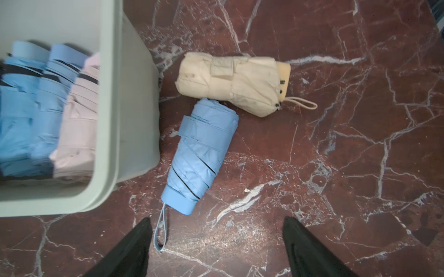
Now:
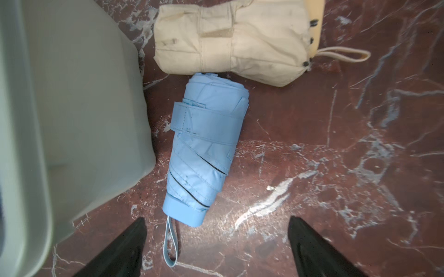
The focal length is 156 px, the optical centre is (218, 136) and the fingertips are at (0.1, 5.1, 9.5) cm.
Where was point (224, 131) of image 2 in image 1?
[219, 141]
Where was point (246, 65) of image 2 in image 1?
[239, 99]
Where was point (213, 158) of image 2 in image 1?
[208, 159]
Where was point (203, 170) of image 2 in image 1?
[200, 168]
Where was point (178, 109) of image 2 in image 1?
[187, 121]
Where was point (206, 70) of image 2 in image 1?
[211, 97]
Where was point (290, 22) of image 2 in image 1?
[269, 78]
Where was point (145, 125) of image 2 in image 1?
[156, 129]
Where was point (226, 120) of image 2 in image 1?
[221, 133]
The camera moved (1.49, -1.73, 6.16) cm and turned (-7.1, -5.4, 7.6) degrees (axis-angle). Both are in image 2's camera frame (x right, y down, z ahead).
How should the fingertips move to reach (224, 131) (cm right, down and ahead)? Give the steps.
Match in image 1: (219, 141)
Lens distortion: small
Corrected for the turn = (219, 141) rotated by (7.1, 5.4, -7.6) degrees = (233, 120)
Disparity in y = 120 - 131 = -11 px
Pixels from centre = 120 - 136 = -16 px
Depth = (focal length * move down - pixels from centre * move ahead) / disparity = (156 * (-1.73) - (-16) * 6.16) / (-11) = (-269.88 - (-98.56)) / (-11) = -171.32 / (-11) = 15.6 cm
Right of the camera = (x - centre x) * depth / focal length = (224 - 218) * 15.6 / 156 = 0.6 cm
Down from the camera = (y - centre y) * depth / focal length = (131 - 136) * 15.6 / 156 = -0.5 cm
From the fingertips = (right, down, depth) - fingertips = (0.6, -0.5, 15.6) - (0.1, 5.1, 9.5) = (0.5, -5.6, 6.1) cm
Between the fingers? no
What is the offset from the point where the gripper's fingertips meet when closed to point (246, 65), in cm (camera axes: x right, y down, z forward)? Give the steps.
Match in image 1: (239, 99)
Lens distortion: small
Corrected for the turn = (239, 99) rotated by (7.1, 5.4, -7.6) degrees = (249, 73)
Disparity in y = 73 - 65 = 8 px, too small to triangulate
Depth by eye ~ 15.2 cm
Right of the camera ~ 2.8 cm
Down from the camera ~ -6.4 cm
From the fingertips = (right, down, depth) - fingertips = (2.8, -6.4, 15.2) - (0.1, 5.1, 9.5) = (2.7, -11.5, 5.7) cm
Between the fingers? no
